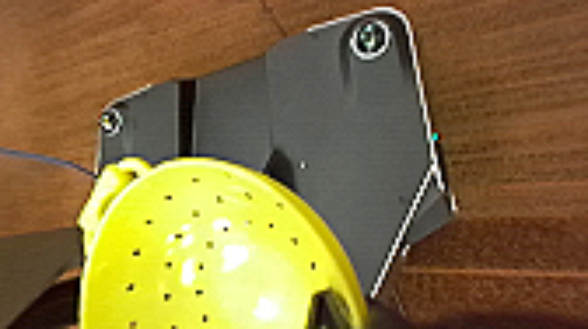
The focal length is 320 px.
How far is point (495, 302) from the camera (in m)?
0.64
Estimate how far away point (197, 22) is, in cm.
84.2
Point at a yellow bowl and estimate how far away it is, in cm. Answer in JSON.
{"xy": [211, 257], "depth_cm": 15.6}
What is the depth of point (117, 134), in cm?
66.1
